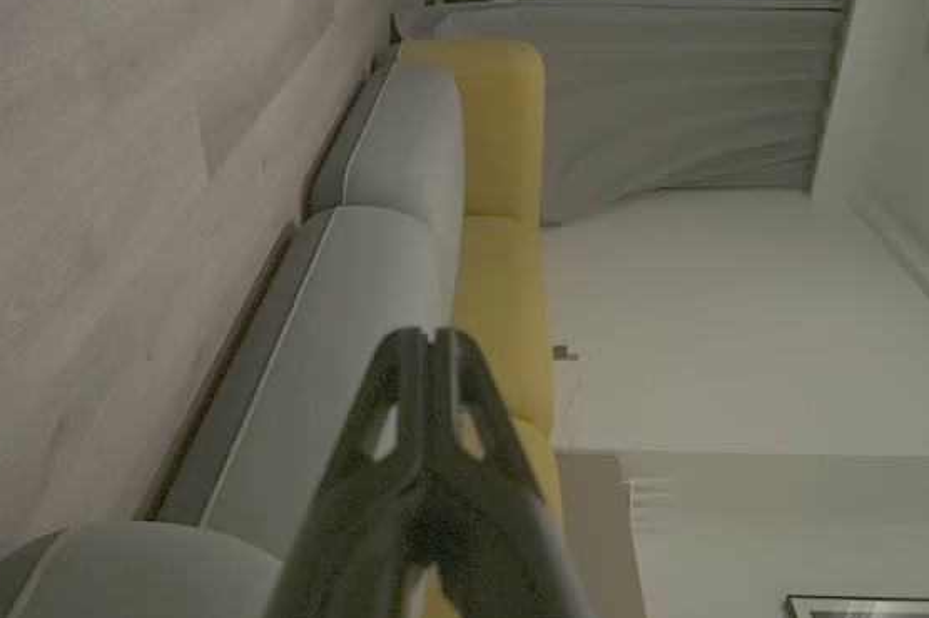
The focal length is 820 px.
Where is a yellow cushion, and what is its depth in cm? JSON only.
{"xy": [495, 65], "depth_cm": 308.3}
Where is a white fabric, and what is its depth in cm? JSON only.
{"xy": [689, 82], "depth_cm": 397.4}
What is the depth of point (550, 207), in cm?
407.2
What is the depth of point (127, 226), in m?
1.11
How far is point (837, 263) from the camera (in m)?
3.68
